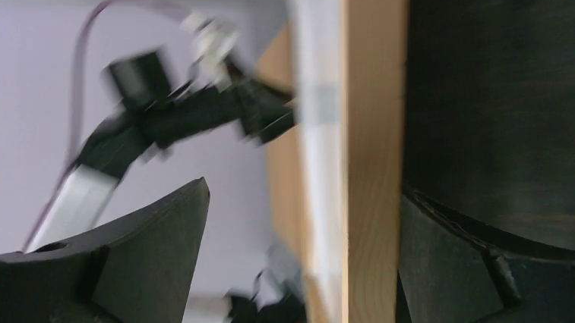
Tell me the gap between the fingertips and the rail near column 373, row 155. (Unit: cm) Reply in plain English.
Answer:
The rail near column 373, row 155 is located 4.9 centimeters from the end effector's fingertips.
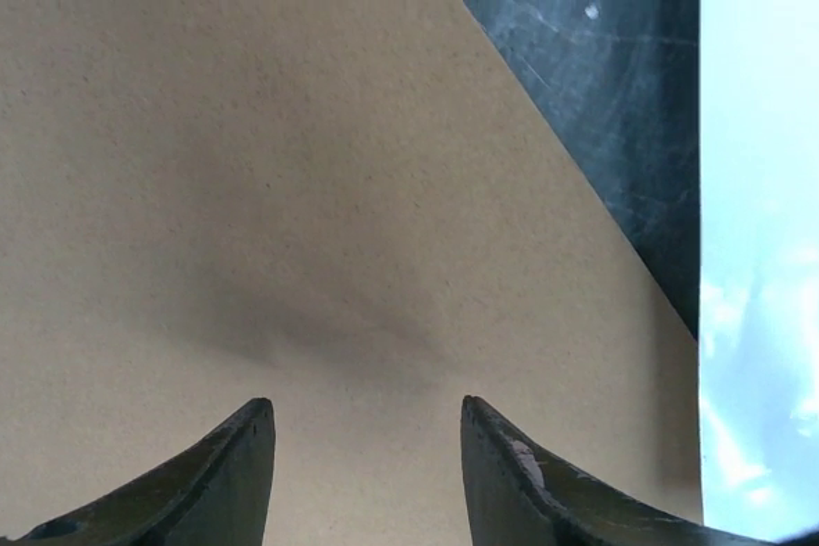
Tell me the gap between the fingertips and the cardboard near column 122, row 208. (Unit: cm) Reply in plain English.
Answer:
The cardboard near column 122, row 208 is located 7.5 centimeters from the end effector's fingertips.
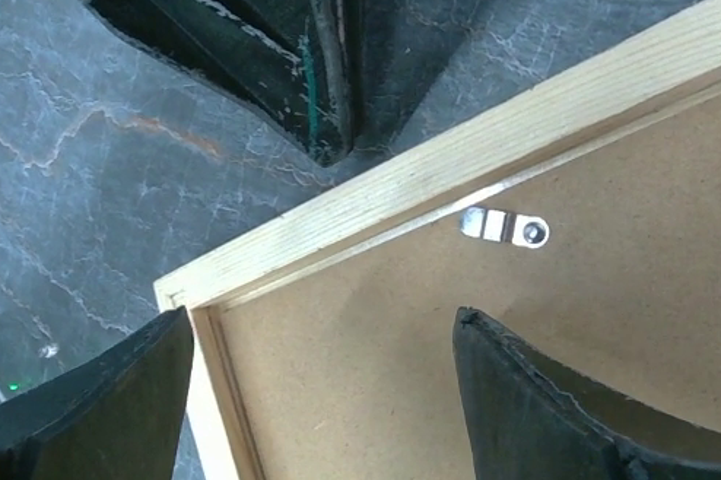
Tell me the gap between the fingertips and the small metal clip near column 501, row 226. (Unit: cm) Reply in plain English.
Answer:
The small metal clip near column 501, row 226 is located 5.4 centimeters from the end effector's fingertips.
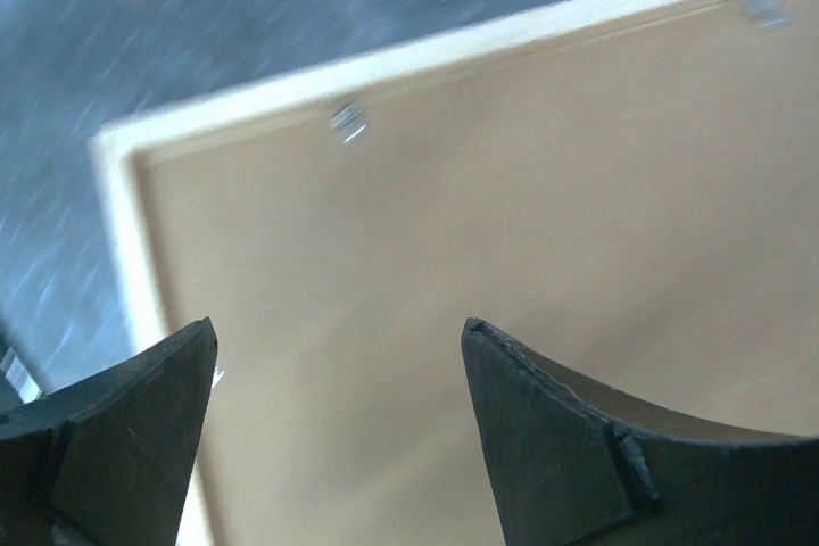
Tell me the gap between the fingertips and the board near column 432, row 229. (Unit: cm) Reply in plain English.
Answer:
The board near column 432, row 229 is located 10.9 centimeters from the end effector's fingertips.
